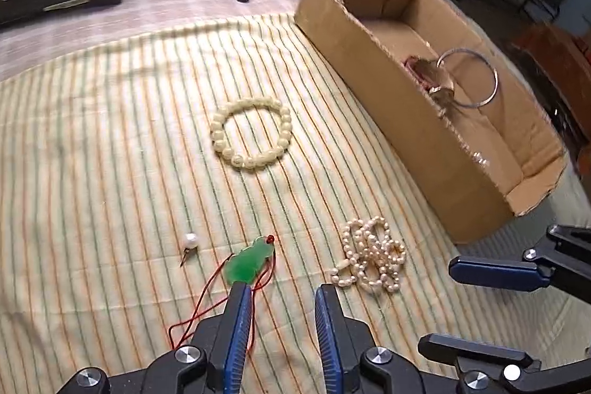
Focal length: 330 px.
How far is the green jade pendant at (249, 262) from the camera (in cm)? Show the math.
Actual span ≈ 3.3 cm
Opposite edges: (226, 281), (273, 245)
Span in the image = √((273 - 226)² + (281 - 245)²) = 59 px
Distance = focal length · actual span / span in the image = 330 · 3.3 / 59 = 18.5 cm
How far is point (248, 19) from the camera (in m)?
0.26
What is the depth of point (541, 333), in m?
0.21
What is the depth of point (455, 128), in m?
0.27
